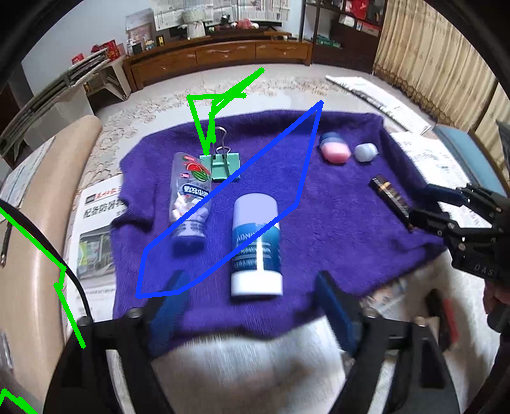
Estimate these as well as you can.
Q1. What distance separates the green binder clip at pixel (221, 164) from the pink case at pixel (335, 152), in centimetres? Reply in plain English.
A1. About 12.9 cm, straight-line.

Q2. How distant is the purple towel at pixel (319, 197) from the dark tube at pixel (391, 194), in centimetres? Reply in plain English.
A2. Roughly 9.1 cm in a straight line.

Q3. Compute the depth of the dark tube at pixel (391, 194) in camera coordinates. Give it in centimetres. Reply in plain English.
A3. I'd estimate 18.2 cm.

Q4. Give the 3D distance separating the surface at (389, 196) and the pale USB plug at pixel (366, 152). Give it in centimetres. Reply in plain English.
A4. Just about 6.4 cm.

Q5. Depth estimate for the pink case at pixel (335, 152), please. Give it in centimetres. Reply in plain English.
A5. Somewhere near 20.2 cm.

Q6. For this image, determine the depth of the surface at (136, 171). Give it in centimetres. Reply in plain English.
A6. About 17.0 cm.

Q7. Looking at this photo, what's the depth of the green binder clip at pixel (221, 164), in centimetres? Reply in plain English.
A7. Around 19.2 cm.

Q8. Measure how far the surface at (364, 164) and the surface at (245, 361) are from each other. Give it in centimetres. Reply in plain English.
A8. That's roughly 25.3 cm.

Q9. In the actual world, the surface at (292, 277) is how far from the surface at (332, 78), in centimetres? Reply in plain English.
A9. Around 50.1 cm.

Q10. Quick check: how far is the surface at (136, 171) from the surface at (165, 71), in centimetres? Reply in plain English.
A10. Close to 185.9 cm.

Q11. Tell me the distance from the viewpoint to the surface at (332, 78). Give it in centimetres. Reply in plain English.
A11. Roughly 37.3 cm from the viewpoint.

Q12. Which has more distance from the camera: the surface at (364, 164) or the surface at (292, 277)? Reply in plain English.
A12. The surface at (364, 164), I'd say.

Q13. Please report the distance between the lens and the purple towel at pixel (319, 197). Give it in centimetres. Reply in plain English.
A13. Maybe 18.8 cm.

